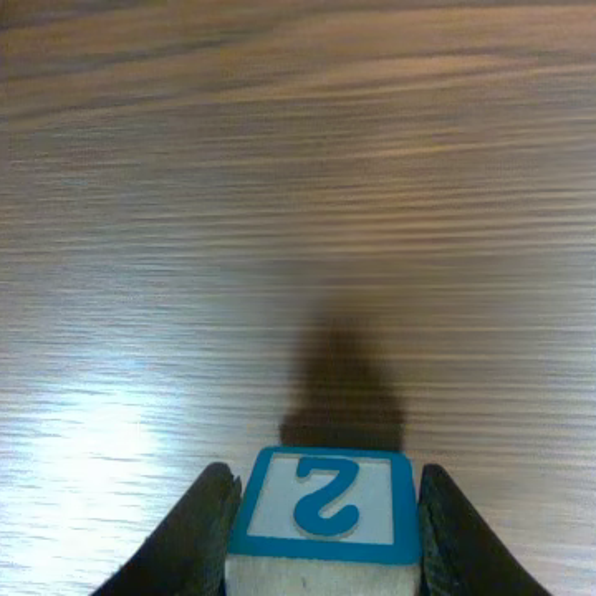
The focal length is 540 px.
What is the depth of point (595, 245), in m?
0.081
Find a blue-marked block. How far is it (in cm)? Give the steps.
Location: (323, 537)
Endpoints: (237, 521), (416, 521)
Span in pixels = 416 - 237 = 179 px
Physical span ≈ 2.7 cm
Depth = focal length × physical span / span in pixels = 540 × 2.7 / 179 = 8.1 cm
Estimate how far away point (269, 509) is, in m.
0.083
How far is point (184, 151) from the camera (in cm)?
8.7
